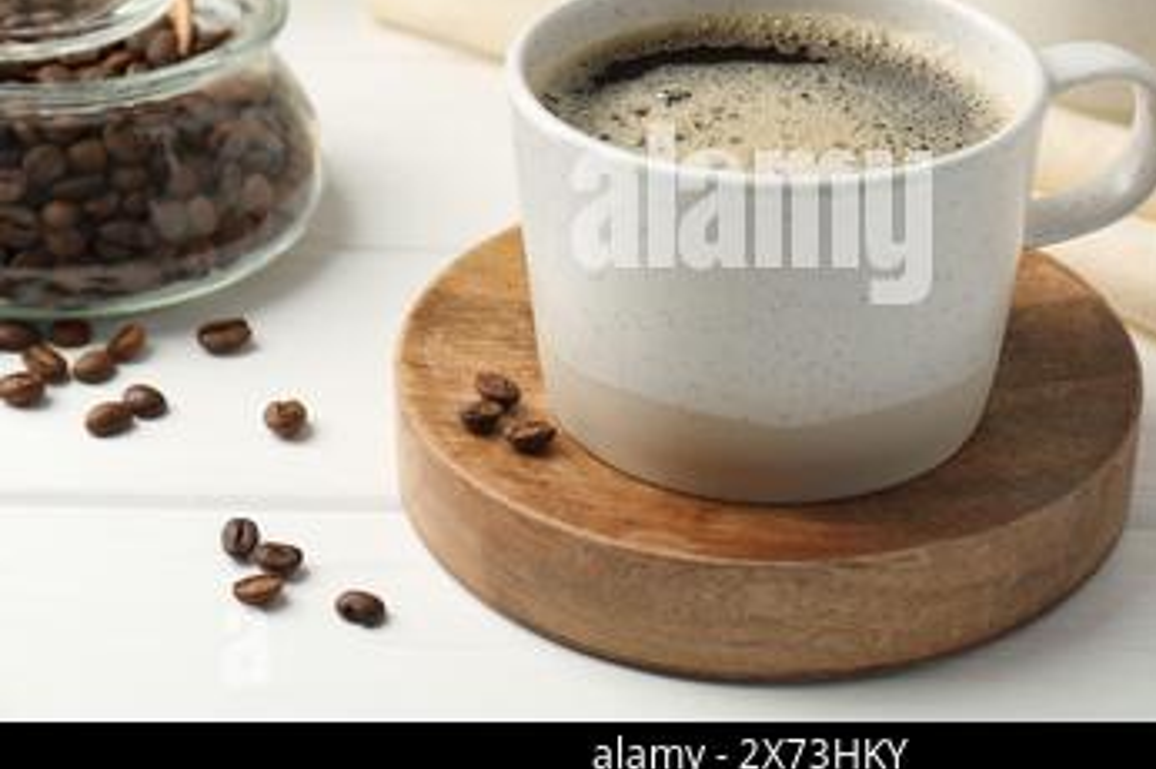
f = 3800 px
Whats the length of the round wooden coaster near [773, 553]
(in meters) close to 0.123 meters
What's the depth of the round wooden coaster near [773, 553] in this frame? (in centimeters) 64.0 centimeters.
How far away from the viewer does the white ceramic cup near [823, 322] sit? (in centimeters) Its depth is about 63.8 centimeters.
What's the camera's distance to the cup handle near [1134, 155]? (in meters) Around 0.691 meters.
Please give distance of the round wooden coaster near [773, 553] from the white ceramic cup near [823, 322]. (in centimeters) I get 4.0 centimeters.
